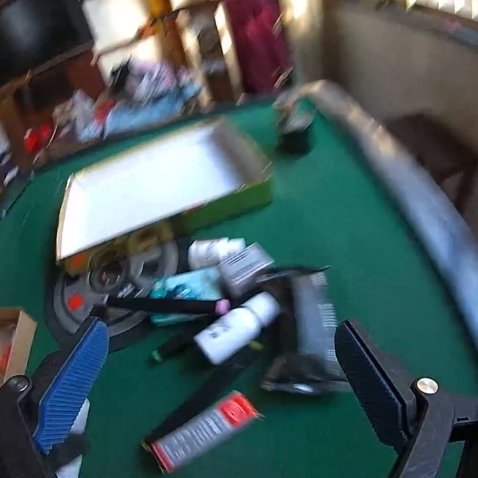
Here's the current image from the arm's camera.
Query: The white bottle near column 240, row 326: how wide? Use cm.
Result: 3 centimetres, roughly.
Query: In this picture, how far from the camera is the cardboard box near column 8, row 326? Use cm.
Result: 35 centimetres from the camera.
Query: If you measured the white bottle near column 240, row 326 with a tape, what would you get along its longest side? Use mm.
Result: Probably 82 millimetres.
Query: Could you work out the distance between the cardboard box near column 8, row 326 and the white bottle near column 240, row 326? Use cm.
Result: Straight line: 34 centimetres.
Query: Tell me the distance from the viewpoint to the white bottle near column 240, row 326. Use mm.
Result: Its depth is about 267 millimetres.
